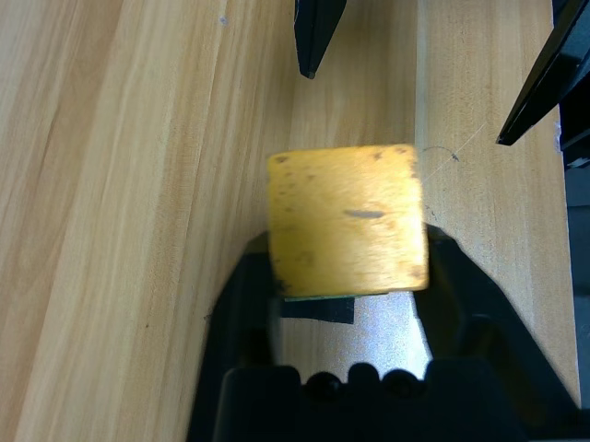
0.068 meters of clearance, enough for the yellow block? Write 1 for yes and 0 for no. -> 1
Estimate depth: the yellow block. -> Estimated at 0.103 meters.
